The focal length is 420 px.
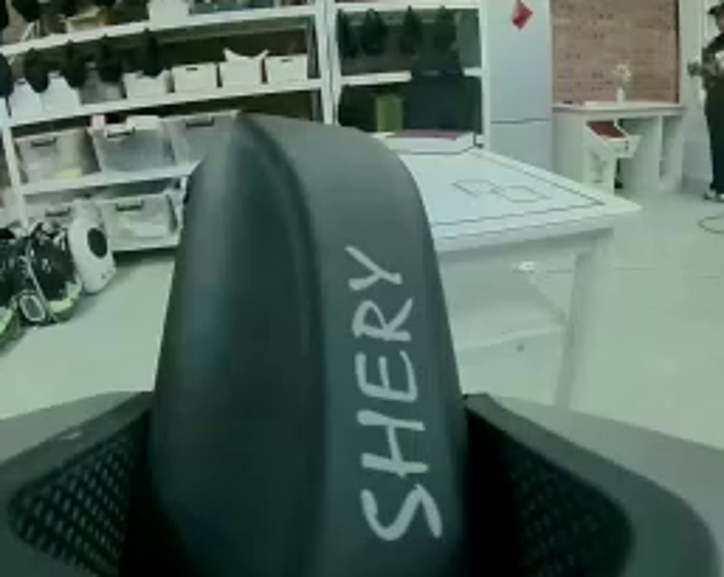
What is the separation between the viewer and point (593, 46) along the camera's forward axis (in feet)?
9.898

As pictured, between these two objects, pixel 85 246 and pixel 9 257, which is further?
pixel 85 246

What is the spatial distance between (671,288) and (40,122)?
368.4 centimetres

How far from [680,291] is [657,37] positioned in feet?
9.512

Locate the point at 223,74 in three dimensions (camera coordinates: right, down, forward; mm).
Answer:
(-782, -1195, 2099)

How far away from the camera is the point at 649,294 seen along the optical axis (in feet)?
6.125

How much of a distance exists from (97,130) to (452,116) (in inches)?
78.47

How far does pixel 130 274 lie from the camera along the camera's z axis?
2.355m

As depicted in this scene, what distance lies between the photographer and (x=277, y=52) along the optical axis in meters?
2.479

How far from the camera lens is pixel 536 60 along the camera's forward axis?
2411 millimetres

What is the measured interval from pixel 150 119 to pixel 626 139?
10.342ft

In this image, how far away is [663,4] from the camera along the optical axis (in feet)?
9.738

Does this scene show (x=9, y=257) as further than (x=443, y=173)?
Yes

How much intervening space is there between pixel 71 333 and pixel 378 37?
2231 millimetres

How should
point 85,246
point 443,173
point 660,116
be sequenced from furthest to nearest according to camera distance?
point 660,116 > point 85,246 > point 443,173

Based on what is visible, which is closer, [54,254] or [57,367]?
[57,367]

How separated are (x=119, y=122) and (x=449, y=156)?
208.4 centimetres

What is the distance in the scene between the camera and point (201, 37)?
7.595 feet

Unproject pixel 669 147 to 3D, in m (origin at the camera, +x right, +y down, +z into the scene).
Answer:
(2.633, -1.056, 3.063)

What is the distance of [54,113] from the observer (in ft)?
6.322

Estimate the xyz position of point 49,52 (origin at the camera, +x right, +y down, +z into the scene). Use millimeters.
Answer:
(-1795, -1274, 1776)

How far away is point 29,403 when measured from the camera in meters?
1.364

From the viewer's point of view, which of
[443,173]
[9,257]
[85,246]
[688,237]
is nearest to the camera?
[443,173]
